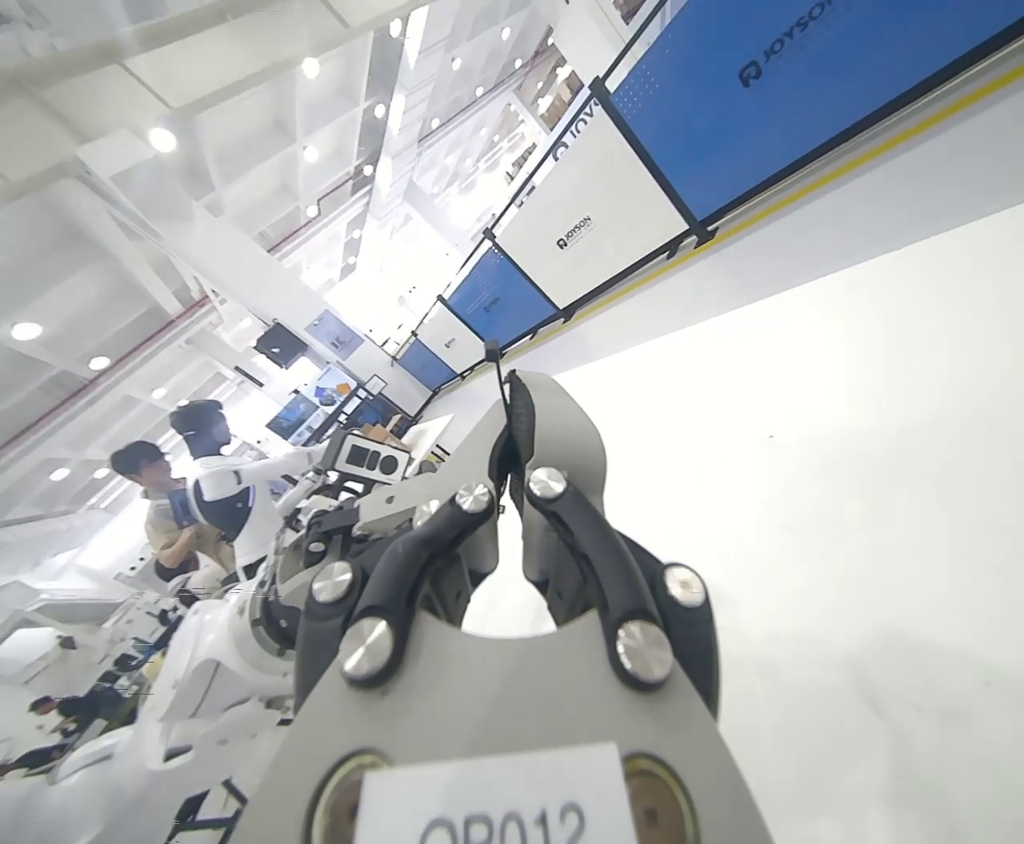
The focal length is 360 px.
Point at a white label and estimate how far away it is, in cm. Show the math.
Location: (566, 795)
Endpoints: (361, 793), (626, 793)
Size in pixels = 626 - 361 = 265 px
Physical size ≈ 3.3 cm
Distance from the camera = focal length · physical size / size in pixels = 360 · 3.3 / 265 = 4.5 cm
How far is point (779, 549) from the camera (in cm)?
25.5
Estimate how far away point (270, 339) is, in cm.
334.6
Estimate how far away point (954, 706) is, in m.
0.159
